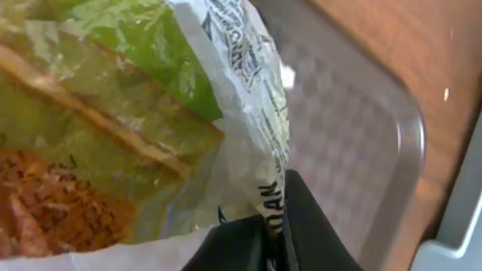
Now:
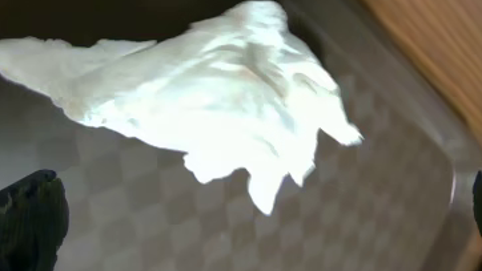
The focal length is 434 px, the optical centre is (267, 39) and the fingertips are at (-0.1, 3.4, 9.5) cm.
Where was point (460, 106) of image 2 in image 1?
[394, 69]
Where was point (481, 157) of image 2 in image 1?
[418, 110]
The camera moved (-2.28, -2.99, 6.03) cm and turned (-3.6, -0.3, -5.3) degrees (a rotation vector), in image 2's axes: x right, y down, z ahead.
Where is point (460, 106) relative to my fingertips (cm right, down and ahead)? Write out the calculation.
In image 1: (394, 69)
Lens distortion: small
Without the rotation = (394, 69) rotated by (3.6, 0.3, 5.3) degrees = (394, 53)
Parallax in x = 394 − 460 = -66 px
Pixels from centre = 394 − 267 = 127 px
Depth = (focal length × move right − pixels from centre × move ahead) / parallax = (434 × (-2.28) − 127 × 6.03) / (-66) = (-989.52 − 765.81) / (-66) = -1755.33 / (-66) = 26.6 cm
Right of the camera = (x − centre x) × depth / focal length = (460 − 267) × 26.6 / 434 = 11.8 cm
Down from the camera = (y − centre y) × depth / focal length = (106 − 39) × 26.6 / 434 = 4.1 cm
From the fingertips = (right, down, depth) − fingertips = (11.8, 4.1, 26.6) − (-0.1, 3.4, 9.5) = (11.9, 0.7, 17.1) cm
Would closing now pinch that exact spot? no
